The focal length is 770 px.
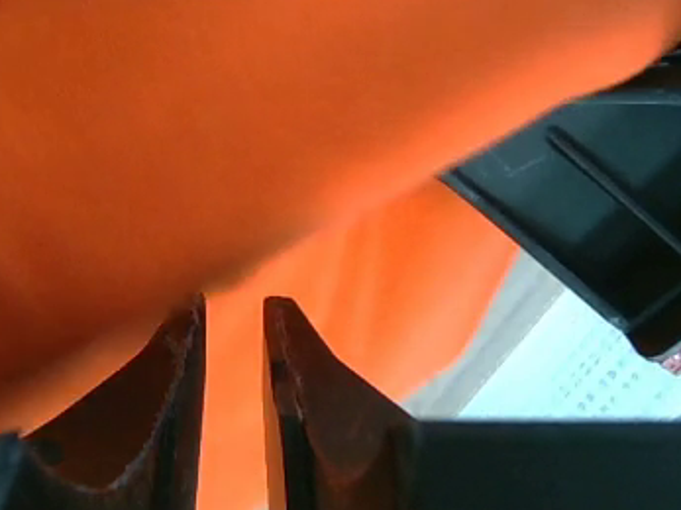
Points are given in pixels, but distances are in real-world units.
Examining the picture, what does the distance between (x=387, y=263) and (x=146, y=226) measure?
111mm

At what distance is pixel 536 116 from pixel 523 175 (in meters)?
0.015

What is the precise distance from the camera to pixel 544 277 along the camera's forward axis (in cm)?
50.7

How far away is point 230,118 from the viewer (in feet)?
0.400

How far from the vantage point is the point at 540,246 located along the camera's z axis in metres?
0.190

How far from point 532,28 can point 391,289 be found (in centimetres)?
9.5

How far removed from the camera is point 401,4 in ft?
0.454

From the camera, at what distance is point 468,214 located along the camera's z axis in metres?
0.234

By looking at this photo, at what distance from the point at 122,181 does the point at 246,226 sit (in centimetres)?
2.4

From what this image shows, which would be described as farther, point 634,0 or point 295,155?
point 634,0

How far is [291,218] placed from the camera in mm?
134

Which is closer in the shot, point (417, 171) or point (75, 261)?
point (75, 261)

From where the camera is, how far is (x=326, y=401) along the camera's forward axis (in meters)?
0.089

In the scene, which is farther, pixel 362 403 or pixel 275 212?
pixel 275 212

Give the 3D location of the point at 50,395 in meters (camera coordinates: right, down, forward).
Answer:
(-0.047, 0.023, 0.123)

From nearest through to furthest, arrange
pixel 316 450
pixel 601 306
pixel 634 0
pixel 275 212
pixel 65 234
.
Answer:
1. pixel 316 450
2. pixel 65 234
3. pixel 275 212
4. pixel 634 0
5. pixel 601 306

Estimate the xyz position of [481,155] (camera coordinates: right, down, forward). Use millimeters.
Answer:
(33, -23, 183)

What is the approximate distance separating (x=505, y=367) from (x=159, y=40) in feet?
1.675

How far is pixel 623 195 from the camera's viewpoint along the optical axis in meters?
0.187

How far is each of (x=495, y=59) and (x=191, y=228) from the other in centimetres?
6.8

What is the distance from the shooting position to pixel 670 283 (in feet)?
0.643

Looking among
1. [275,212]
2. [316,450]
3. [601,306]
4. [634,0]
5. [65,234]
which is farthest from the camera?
[601,306]

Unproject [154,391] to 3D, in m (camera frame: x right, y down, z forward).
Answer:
(-0.022, 0.016, 0.090)
